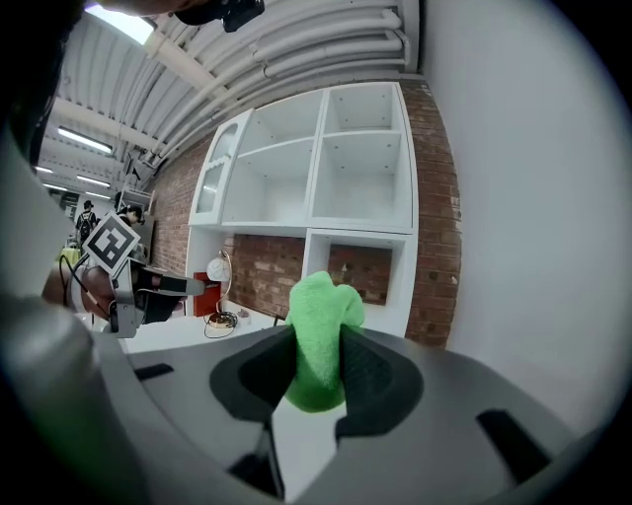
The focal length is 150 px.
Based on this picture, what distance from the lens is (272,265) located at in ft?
2.72

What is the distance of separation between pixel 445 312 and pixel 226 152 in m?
1.29

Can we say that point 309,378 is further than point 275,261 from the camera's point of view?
No

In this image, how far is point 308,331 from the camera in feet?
0.30

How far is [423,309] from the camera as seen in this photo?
562mm

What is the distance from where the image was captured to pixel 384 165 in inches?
20.94

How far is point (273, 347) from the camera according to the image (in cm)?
7.1

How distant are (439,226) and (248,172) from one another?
946 mm

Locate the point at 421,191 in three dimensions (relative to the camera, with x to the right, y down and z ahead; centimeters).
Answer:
(47.8, -28.3, 59.6)

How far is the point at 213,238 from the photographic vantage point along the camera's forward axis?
31.45 inches

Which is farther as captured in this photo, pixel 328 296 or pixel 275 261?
pixel 275 261

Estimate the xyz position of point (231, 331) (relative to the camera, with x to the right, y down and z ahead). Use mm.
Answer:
(-441, 402, 635)

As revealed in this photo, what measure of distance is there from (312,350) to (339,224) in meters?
0.35

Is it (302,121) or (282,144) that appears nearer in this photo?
(282,144)

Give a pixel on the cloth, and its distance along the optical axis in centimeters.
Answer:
[321, 335], 8.9 centimeters

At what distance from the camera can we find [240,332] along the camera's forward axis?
0.65 m

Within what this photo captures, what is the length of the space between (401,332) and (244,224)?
60.6cm

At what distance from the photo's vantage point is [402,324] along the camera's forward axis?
332 millimetres
